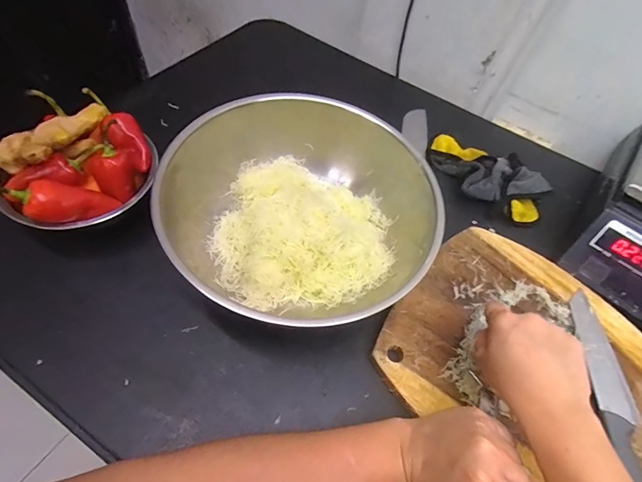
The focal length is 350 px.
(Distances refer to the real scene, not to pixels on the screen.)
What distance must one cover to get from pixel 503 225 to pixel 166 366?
1.667 ft

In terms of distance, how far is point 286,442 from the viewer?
0.967 ft

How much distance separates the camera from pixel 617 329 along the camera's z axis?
0.431 meters

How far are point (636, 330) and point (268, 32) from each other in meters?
0.808

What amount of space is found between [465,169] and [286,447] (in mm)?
476

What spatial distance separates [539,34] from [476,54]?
99 mm

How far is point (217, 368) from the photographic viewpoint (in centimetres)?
38.1

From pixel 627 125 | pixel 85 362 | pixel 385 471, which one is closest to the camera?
pixel 385 471

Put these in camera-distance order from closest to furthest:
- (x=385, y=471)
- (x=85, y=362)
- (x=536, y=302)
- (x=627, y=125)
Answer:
(x=385, y=471) < (x=85, y=362) < (x=536, y=302) < (x=627, y=125)

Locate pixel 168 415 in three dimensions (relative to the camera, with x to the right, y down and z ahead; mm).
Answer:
(-152, 174, 346)

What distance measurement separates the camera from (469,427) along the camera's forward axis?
0.890ft

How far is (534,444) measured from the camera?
26.6 centimetres

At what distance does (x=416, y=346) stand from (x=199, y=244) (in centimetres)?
28.7

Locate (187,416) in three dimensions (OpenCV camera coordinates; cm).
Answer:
(-13.4, 17.6, 34.9)

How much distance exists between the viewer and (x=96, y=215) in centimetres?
38.6

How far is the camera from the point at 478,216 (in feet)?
1.775

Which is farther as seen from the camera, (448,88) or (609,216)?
(448,88)

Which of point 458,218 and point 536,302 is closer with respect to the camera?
point 536,302

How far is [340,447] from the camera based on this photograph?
0.968 ft

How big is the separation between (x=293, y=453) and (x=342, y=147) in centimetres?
38.2

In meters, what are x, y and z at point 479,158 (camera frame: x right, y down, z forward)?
(0.257, -0.134, 0.563)

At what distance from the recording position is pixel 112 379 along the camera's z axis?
353 millimetres

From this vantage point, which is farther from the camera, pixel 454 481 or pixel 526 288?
pixel 526 288
